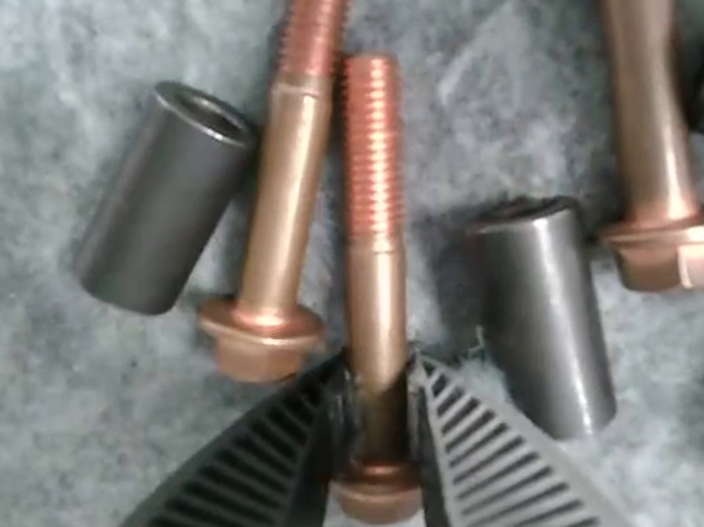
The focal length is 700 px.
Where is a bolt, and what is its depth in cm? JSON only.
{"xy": [372, 166], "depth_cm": 10.3}
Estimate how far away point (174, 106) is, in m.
0.10
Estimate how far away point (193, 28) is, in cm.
10.9
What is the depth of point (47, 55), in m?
0.11
